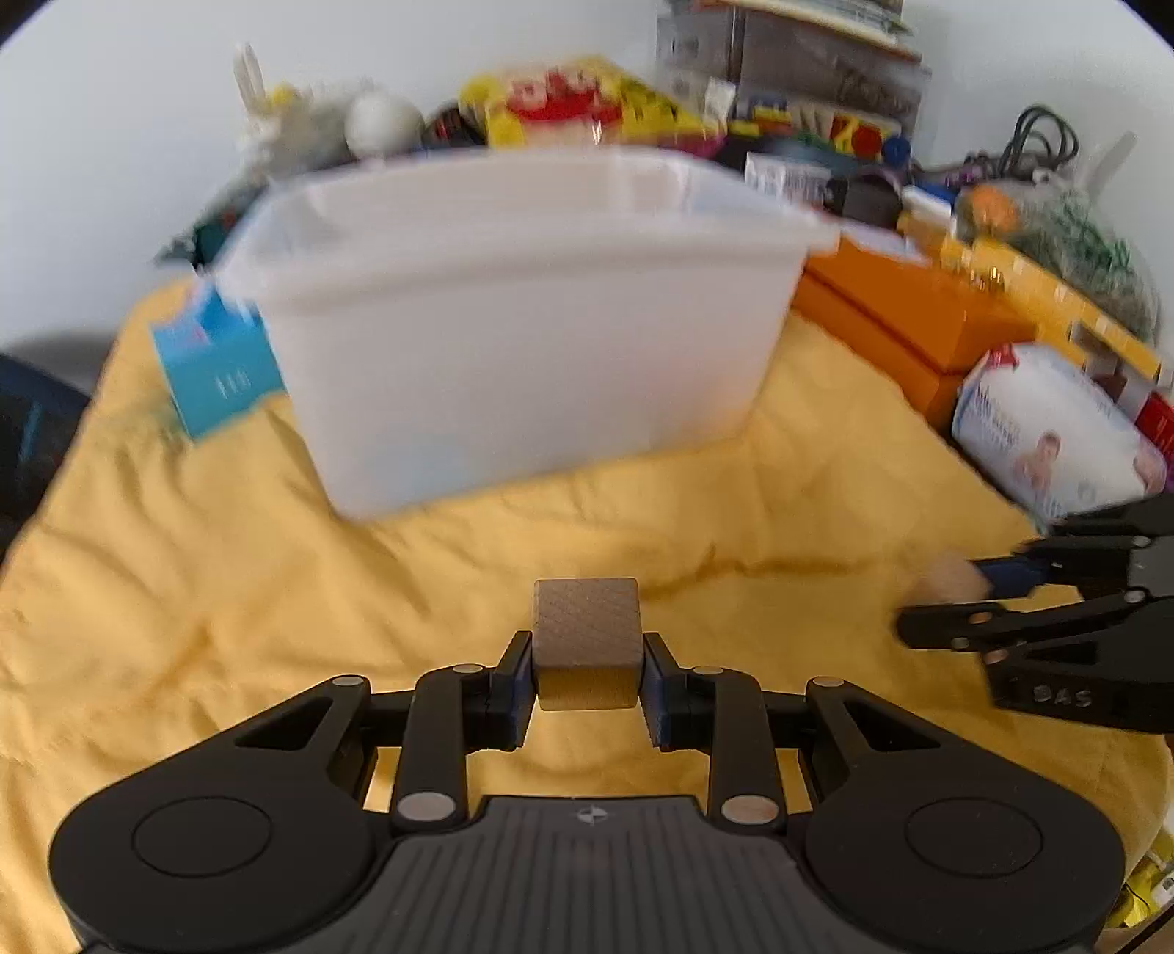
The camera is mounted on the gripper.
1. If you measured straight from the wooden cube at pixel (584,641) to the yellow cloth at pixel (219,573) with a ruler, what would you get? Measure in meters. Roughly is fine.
~0.19 m.
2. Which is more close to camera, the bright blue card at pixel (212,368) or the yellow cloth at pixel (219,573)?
The yellow cloth.
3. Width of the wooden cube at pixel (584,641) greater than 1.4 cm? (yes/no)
Yes.
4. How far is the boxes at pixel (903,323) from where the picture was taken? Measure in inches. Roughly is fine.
~13 in.
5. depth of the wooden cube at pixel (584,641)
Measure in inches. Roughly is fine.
~5 in.
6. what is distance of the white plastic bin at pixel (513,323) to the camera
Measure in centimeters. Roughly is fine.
~20 cm.
